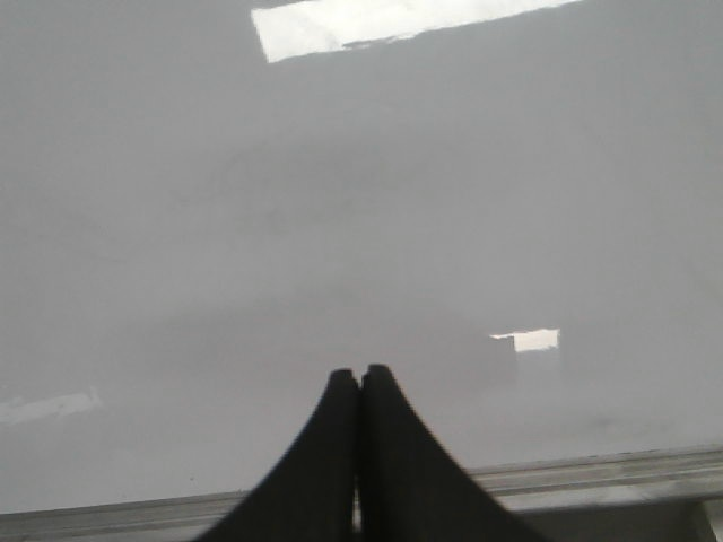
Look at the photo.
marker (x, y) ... not in view
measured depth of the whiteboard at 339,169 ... 240 millimetres
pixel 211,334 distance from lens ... 245 millimetres
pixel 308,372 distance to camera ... 246 millimetres
